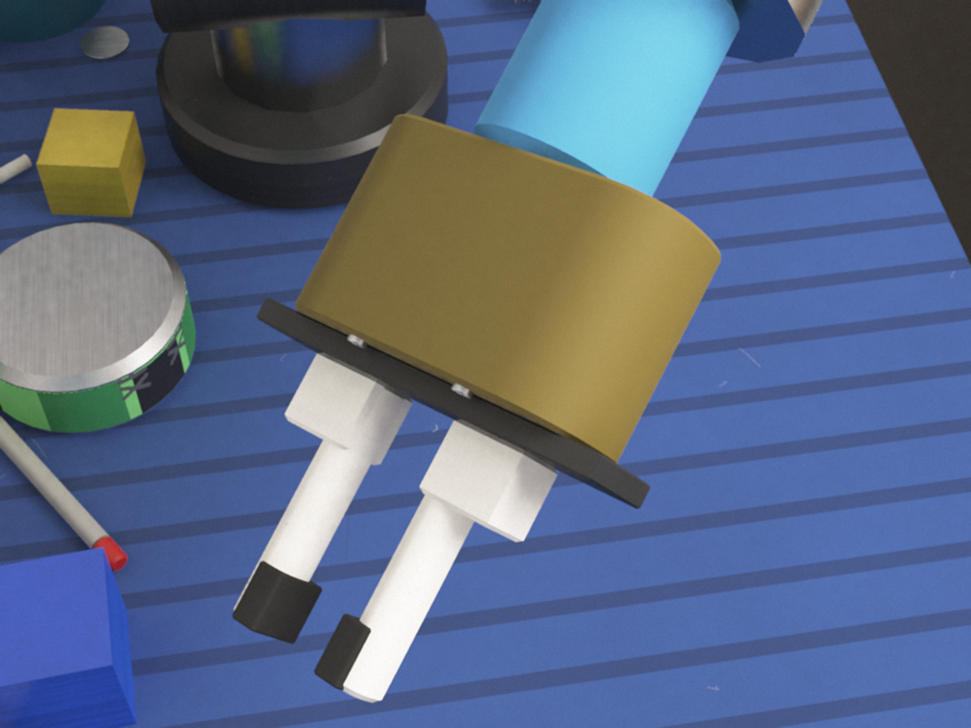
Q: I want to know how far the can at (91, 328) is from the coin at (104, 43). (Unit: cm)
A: 21 centimeters
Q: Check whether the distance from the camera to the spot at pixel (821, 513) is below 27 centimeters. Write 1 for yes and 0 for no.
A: 0
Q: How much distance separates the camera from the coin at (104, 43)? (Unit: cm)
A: 73 centimeters
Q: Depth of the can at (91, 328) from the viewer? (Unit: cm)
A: 58 centimeters
